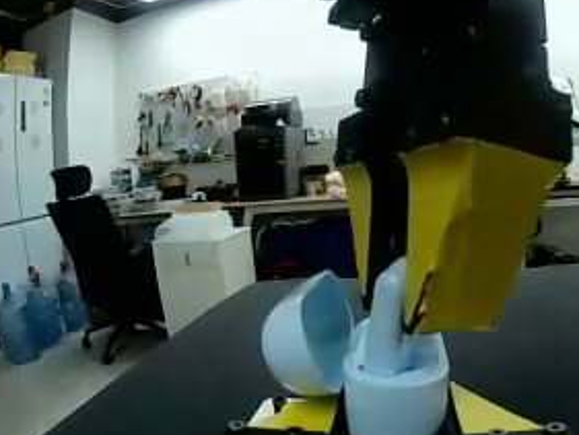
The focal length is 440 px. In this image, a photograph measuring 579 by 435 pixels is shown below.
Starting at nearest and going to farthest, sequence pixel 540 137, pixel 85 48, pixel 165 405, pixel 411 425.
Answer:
pixel 540 137 < pixel 411 425 < pixel 165 405 < pixel 85 48

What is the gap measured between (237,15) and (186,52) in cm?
53.9

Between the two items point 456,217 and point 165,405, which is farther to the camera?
point 165,405

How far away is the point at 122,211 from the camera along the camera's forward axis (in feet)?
10.474

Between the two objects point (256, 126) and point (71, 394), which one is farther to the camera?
point (256, 126)

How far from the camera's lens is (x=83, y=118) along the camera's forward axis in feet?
11.092

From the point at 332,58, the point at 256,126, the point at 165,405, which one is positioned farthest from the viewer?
the point at 332,58

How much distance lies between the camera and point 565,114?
6.4cm

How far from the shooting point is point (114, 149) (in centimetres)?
377.0

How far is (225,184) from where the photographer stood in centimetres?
331.5

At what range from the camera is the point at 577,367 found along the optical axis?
287mm

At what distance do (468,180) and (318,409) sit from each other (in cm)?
6.3

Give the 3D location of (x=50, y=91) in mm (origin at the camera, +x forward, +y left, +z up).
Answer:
(3144, 2062, 1009)

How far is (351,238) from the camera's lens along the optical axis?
111.11 inches

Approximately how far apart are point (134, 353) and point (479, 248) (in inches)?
104.23

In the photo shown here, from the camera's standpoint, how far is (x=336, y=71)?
3071 mm

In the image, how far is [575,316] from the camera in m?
0.389

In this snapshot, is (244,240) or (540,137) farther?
(244,240)

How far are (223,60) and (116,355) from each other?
2.323 meters

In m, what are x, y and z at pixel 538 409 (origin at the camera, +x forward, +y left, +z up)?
(0.248, -0.168, -0.138)

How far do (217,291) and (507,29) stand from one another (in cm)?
224.1

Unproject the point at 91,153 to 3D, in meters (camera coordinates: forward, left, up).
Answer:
(3.479, 1.745, 0.536)

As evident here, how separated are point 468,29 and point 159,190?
3520mm
